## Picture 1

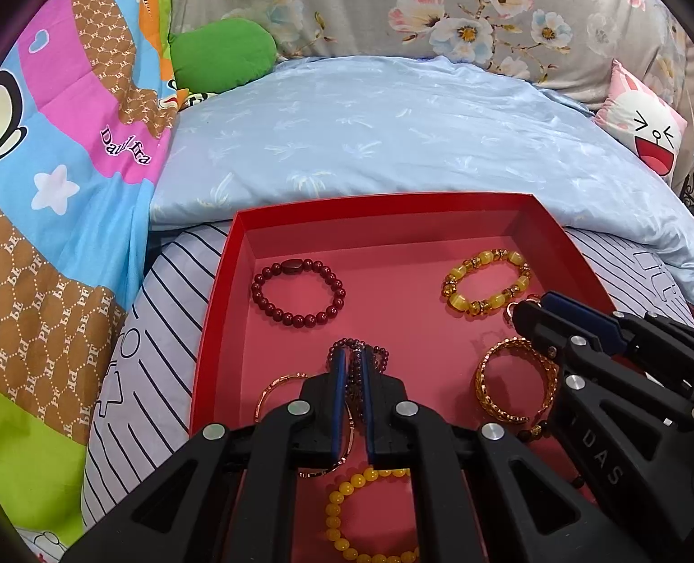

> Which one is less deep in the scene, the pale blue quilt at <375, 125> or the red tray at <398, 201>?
The red tray is closest.
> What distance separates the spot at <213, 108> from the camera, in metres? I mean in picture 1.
Its depth is about 0.429 metres.
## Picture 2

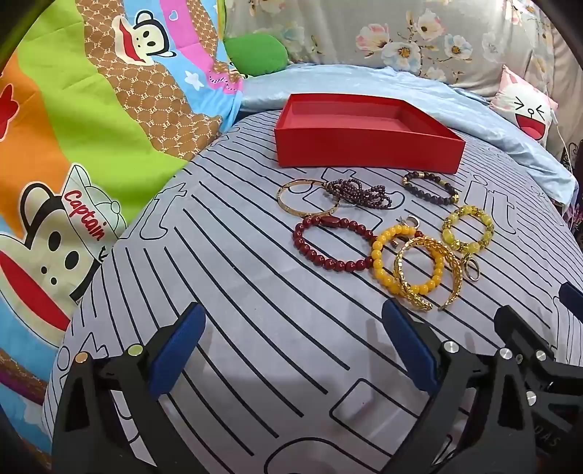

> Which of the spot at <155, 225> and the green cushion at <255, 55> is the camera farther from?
I'd go with the green cushion at <255, 55>.
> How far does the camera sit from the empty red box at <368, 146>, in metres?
Around 0.227 metres.
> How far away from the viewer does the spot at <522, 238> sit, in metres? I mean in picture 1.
Around 0.207 metres.
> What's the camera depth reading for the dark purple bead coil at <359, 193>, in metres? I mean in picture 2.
Its depth is about 0.203 metres.
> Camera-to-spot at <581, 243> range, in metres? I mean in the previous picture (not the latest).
0.213 metres.
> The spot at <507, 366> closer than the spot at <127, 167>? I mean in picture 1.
Yes.
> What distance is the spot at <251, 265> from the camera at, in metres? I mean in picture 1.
The camera is 0.201 metres from the spot at <251, 265>.
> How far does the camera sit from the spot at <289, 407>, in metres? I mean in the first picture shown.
The spot at <289, 407> sits about 0.079 metres away.
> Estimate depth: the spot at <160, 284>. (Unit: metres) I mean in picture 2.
0.153 metres.
